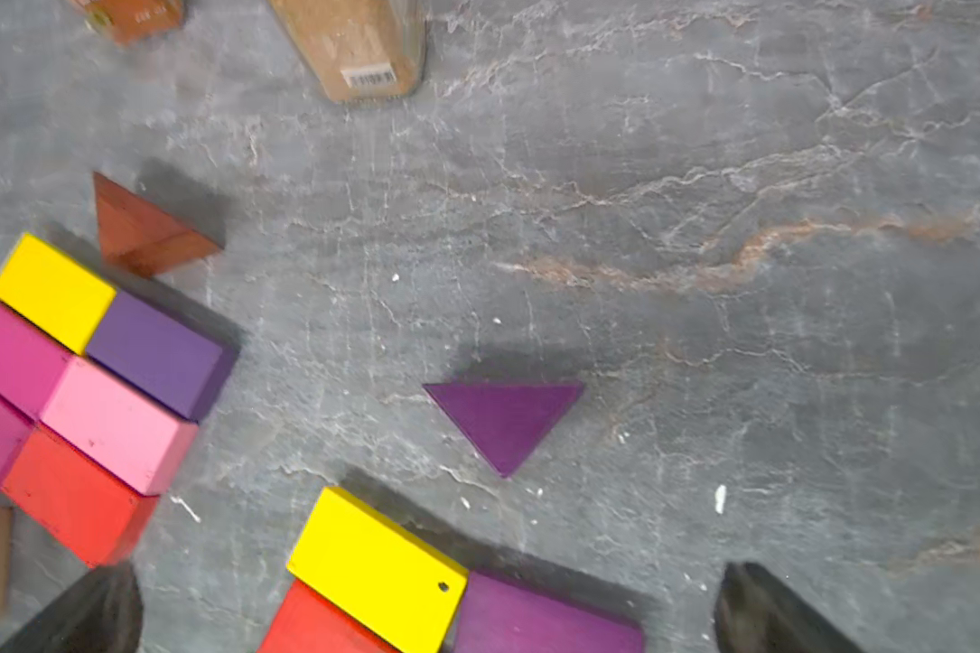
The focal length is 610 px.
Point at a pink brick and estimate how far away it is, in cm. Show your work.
Position in the image: (99, 414)
Edges: (55, 391), (178, 465)
Span in pixels = sqrt((178 - 55)^2 + (465 - 391)^2) = 144 px
Actual span: about 6.3 cm
Distance from the camera = focal length * actual span / span in pixels = 610 * 6.3 / 144 = 26.7 cm
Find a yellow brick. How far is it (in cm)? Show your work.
Position in the image: (359, 560)
Edges: (305, 526), (451, 622)
Span in pixels = sqrt((451 - 305)^2 + (622 - 526)^2) = 175 px
Actual span: about 6.0 cm
Distance from the camera = focal length * actual span / span in pixels = 610 * 6.0 / 175 = 20.9 cm
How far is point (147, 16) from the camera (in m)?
0.31
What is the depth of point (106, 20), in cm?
30.1
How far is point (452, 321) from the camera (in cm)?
25.0
